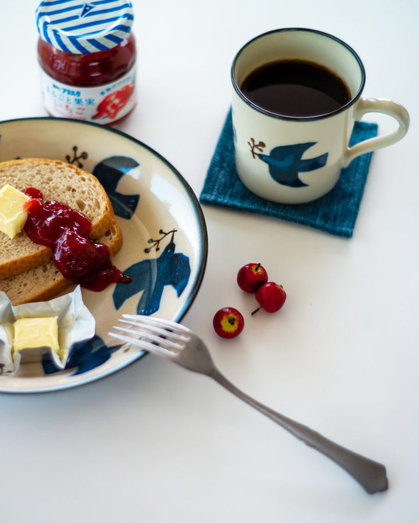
> What distance is the fork handle at pixel x=320, y=444 from the camera at?
A. 20.2 centimetres
B. 41.4 centimetres
C. 85.0 centimetres
D. 9.8 centimetres
B
> Is the butter pat at pixel x=36, y=333 more in the foreground than the blue coaster at pixel x=308, y=214?
A. No
B. Yes
B
> How far away does the white ceramic mug at pixel x=309, y=138 sit from the point where this was shot?
A. 47.0 centimetres
B. 11.4 centimetres
C. 95.6 centimetres
D. 23.1 centimetres
A
